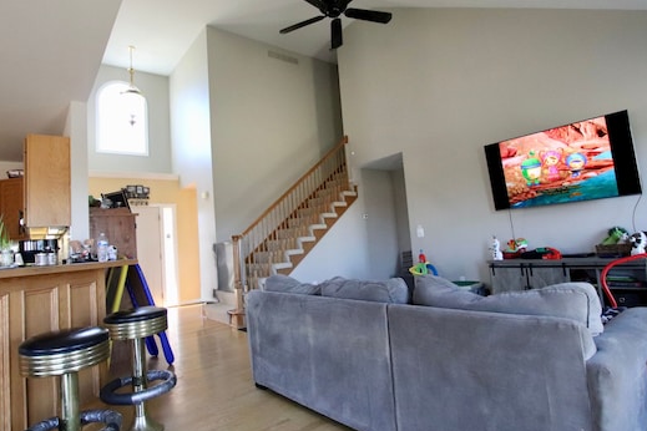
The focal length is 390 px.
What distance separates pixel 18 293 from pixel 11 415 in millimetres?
714

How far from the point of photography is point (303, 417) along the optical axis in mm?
2532

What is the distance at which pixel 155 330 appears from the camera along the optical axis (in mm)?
2605

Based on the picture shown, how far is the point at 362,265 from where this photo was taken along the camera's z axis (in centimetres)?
728

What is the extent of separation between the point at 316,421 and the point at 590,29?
4.95m

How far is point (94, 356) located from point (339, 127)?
7.75 meters

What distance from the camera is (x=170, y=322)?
6.19 metres

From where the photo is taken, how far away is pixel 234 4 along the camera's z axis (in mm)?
6539

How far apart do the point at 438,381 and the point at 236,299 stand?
4.54 meters

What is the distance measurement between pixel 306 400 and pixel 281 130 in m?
6.28

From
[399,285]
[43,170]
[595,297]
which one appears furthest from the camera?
[43,170]

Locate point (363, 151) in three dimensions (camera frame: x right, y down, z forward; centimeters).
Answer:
(73, -119, 712)

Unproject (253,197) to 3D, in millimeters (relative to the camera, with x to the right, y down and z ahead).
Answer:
(-1364, -357, 7524)

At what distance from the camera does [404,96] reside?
6.30 metres

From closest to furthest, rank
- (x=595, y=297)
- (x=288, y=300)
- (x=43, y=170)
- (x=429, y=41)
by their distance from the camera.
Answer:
(x=595, y=297) < (x=288, y=300) < (x=43, y=170) < (x=429, y=41)

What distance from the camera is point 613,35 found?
166 inches

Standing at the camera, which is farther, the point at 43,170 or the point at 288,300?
the point at 43,170

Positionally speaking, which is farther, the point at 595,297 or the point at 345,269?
the point at 345,269

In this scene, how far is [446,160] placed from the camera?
5.79 m

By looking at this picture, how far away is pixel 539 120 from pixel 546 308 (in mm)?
4020

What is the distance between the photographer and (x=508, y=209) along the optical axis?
519 centimetres

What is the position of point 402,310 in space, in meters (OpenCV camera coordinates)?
(0.40, 0.48, 2.00)

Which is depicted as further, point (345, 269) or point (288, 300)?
point (345, 269)
